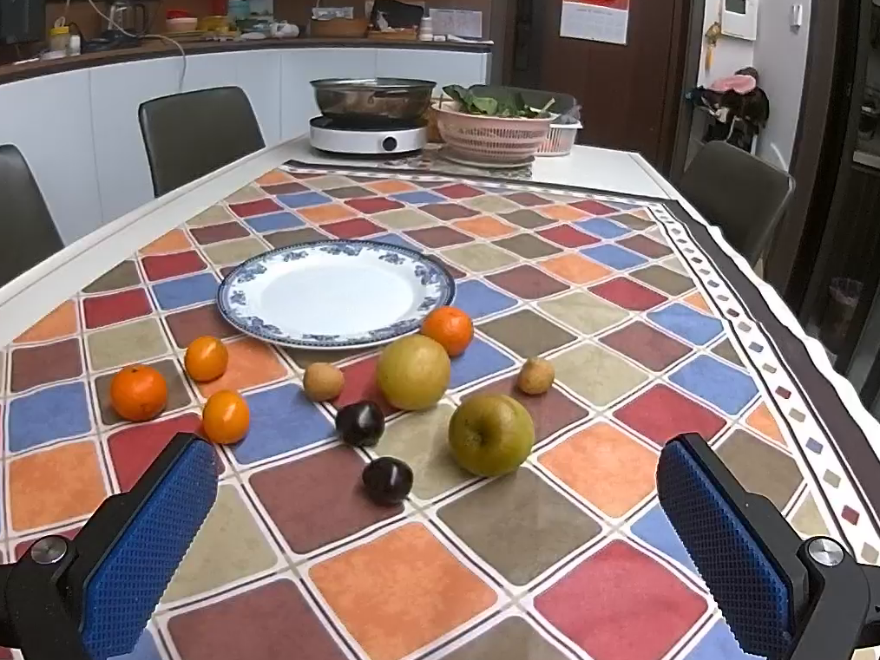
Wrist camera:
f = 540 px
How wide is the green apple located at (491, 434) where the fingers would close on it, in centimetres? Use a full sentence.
The green apple located at (491, 434) measures 4.9 centimetres across.

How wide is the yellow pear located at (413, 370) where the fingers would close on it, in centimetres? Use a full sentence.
The yellow pear located at (413, 370) measures 4.8 centimetres across.

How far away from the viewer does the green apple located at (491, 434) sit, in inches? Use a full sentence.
The camera is separated from the green apple located at (491, 434) by 11.1 inches.

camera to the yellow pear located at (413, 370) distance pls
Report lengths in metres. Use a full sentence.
In this image, the depth of the yellow pear located at (413, 370) is roughly 0.332 metres.

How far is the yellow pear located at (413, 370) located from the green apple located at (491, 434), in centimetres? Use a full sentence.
In the real scene, the yellow pear located at (413, 370) and the green apple located at (491, 434) are separated by 7.2 centimetres, point to point.

